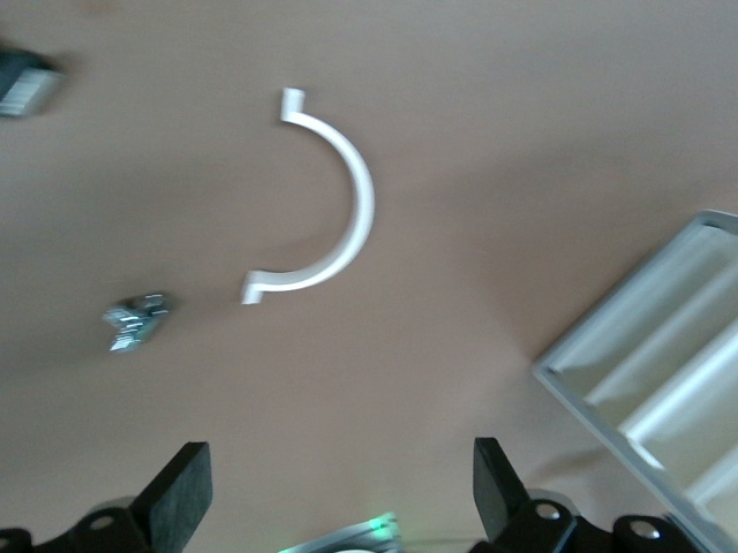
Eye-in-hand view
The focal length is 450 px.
Given the point at (x=569, y=413) and the point at (x=614, y=346), return the one closer to the camera. Use a full sentence.
Out of the point at (x=569, y=413) and the point at (x=614, y=346), closest to the camera is the point at (x=614, y=346).

Given the point at (x=527, y=152) and the point at (x=544, y=429), return the one closer to the camera. Use a full sentence.
Out of the point at (x=527, y=152) and the point at (x=544, y=429), closest to the camera is the point at (x=527, y=152).

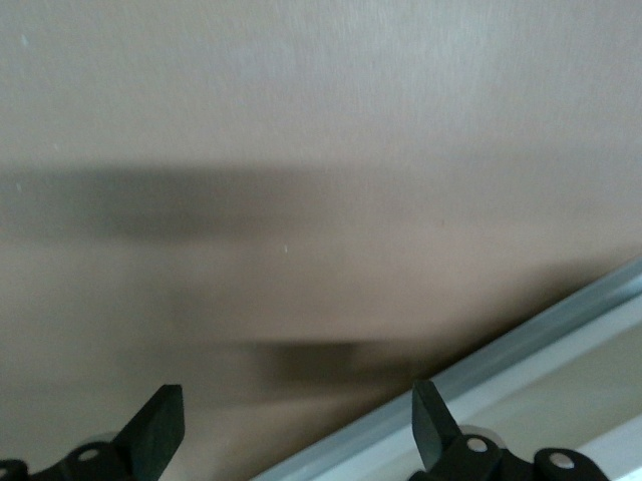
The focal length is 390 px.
Given the point at (x=105, y=444) and the point at (x=331, y=85), return the one closer to the camera. Use a full sentence.
Out of the point at (x=105, y=444) and the point at (x=331, y=85), closest to the camera is the point at (x=105, y=444).

Given the point at (x=436, y=414) and the point at (x=23, y=322), return the one closer to the camera. Use a full sentence.
Out of the point at (x=436, y=414) and the point at (x=23, y=322), closest to the camera is the point at (x=436, y=414).

